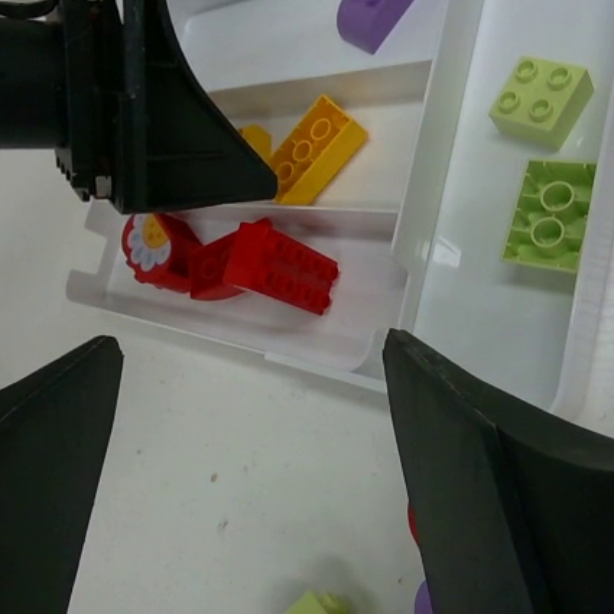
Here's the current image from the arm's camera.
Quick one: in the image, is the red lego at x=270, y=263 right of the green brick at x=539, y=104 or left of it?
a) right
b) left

b) left

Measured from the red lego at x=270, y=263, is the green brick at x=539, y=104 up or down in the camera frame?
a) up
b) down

a) up

